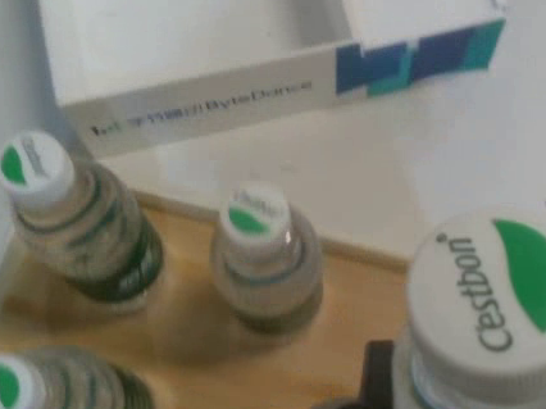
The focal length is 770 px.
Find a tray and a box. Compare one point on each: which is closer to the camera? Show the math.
Tray: pixel (339, 319), depth ≈ 53.2 cm
Box: pixel (262, 26), depth ≈ 59.9 cm
Comparison: 53.2 < 59.9
Closer to the camera: tray
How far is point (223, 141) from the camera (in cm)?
57.4
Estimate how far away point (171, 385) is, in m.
0.513
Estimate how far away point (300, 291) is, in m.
0.418
